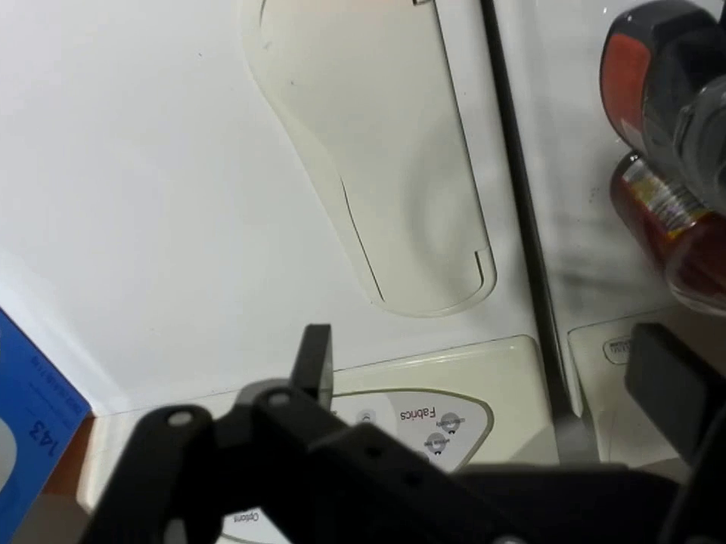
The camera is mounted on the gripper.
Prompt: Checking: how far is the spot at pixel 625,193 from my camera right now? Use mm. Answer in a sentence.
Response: The camera's distance to the spot at pixel 625,193 comes out to 402 mm.

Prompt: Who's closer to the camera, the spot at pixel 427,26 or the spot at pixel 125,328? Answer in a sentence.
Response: Between the spot at pixel 427,26 and the spot at pixel 125,328, the one closer to the camera is the spot at pixel 427,26.

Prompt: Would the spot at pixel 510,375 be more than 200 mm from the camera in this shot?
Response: yes

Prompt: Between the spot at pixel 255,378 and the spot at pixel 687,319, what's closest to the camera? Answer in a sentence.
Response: Comparing how far the spot at pixel 255,378 and the spot at pixel 687,319 are from the camera, the nearer is the spot at pixel 687,319.

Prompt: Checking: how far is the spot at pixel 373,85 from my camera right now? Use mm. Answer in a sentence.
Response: The distance between the lens and the spot at pixel 373,85 is 397 mm.

